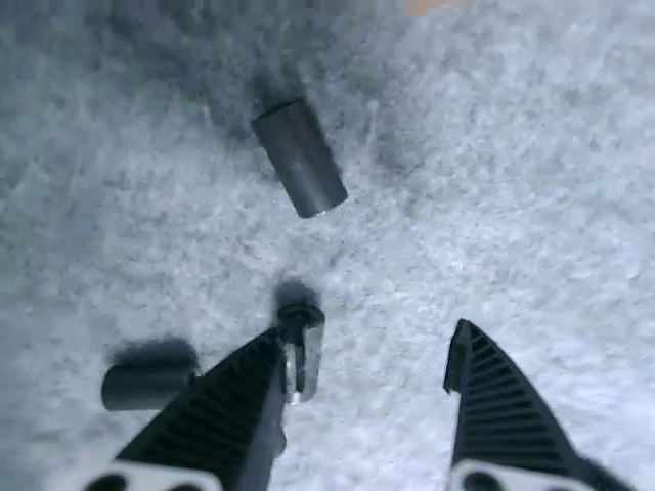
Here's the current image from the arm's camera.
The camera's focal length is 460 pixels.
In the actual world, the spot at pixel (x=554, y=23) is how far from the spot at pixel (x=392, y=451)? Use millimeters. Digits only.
173
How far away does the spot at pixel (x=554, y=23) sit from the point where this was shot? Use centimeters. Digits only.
13.8
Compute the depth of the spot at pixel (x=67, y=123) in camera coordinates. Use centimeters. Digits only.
15.0
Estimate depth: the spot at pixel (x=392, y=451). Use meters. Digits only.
0.201
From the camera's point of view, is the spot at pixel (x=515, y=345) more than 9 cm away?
Yes.
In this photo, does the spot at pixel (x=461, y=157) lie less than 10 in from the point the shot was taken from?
Yes.
